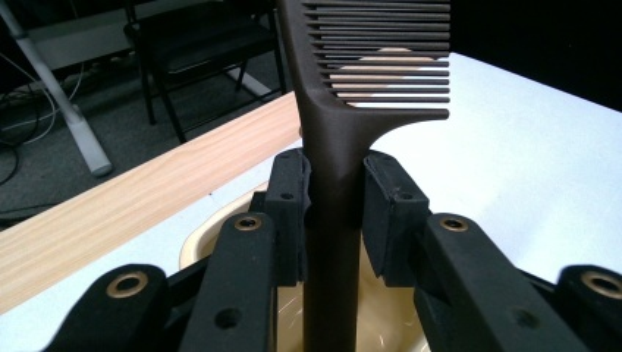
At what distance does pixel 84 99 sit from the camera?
145.4cm

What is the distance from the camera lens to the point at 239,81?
4.841ft

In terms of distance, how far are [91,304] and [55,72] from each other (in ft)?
5.64

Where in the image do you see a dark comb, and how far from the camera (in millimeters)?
[345, 116], 99 millimeters

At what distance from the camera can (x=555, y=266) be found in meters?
0.23

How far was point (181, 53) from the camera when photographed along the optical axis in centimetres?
92.1

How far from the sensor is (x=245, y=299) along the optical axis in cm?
5.3

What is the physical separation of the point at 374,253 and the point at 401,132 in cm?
25.9

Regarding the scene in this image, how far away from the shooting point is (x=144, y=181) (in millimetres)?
306

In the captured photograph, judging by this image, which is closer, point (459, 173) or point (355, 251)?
point (355, 251)

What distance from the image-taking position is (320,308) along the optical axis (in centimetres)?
10.7

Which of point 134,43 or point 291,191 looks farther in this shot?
point 134,43

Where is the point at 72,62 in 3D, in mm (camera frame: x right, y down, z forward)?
(-913, -436, 1212)

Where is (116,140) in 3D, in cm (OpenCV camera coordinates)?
(-77.0, -14.1, 126.0)

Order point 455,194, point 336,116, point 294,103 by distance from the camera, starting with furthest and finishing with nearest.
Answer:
point 294,103 → point 455,194 → point 336,116

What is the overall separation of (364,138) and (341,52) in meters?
0.03

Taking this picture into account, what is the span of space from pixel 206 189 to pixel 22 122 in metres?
1.55

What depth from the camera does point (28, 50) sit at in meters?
1.06
